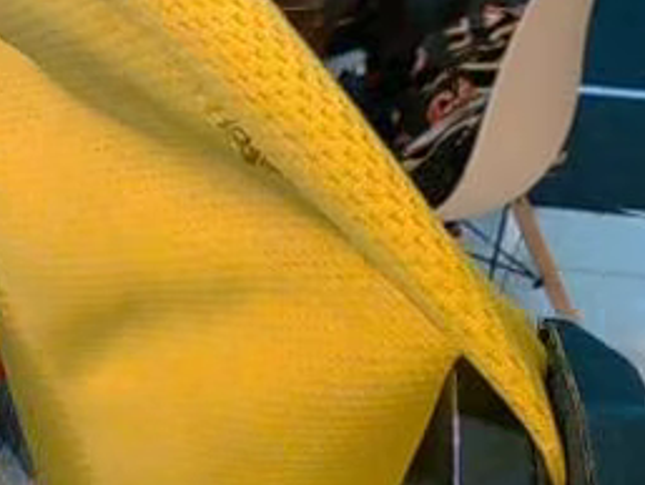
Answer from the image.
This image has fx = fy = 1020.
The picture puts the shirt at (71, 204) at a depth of 0.118m.
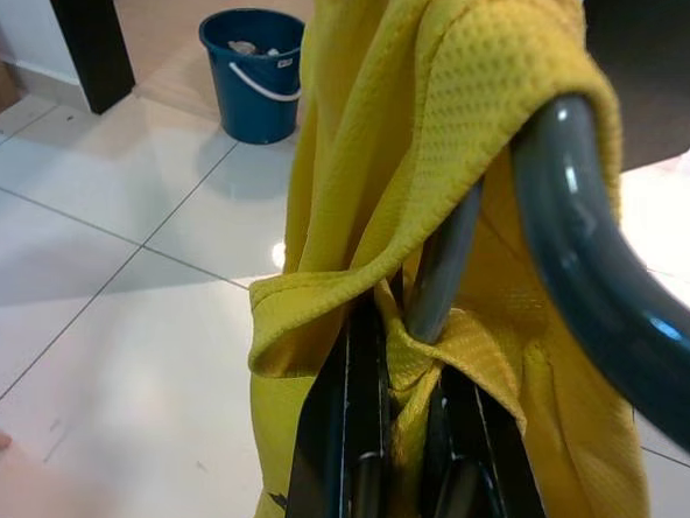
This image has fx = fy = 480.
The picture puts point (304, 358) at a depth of 0.097m.
